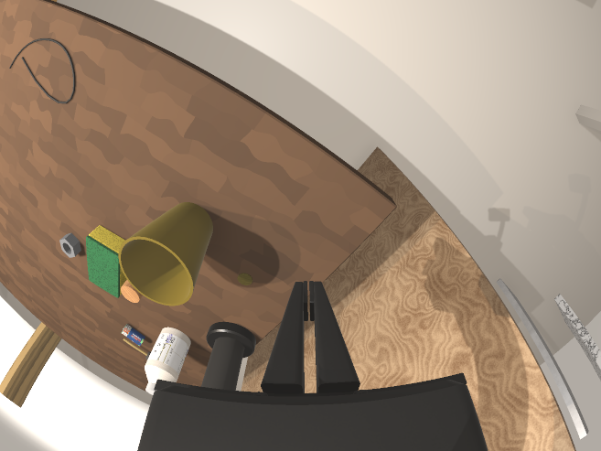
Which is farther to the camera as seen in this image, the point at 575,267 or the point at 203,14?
the point at 575,267

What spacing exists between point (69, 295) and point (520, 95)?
190.7cm

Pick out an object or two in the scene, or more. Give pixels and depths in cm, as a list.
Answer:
- nut (72, 243): 34.2 cm
- cup (158, 263): 28.8 cm
- bottle (166, 357): 39.0 cm
- battery (133, 335): 44.9 cm
- sponge (104, 260): 32.2 cm

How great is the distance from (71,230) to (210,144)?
33.2cm

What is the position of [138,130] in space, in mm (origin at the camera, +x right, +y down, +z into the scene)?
(-196, -115, 264)

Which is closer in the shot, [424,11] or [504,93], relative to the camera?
[424,11]

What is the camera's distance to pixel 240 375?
85.14 inches

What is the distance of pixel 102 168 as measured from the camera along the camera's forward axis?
0.950 ft

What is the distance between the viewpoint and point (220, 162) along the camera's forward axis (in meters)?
0.28

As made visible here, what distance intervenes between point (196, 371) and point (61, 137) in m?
0.56

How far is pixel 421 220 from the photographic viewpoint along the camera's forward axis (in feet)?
1.90

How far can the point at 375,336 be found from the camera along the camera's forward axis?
50.0cm

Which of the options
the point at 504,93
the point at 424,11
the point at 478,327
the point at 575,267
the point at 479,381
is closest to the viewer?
the point at 479,381

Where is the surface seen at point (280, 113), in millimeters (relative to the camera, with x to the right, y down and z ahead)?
(-88, -478, 1062)

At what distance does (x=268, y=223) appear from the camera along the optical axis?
0.32 meters

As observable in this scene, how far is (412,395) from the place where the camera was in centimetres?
6.7

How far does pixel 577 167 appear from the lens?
1.00 metres

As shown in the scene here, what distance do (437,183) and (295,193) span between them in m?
1.12
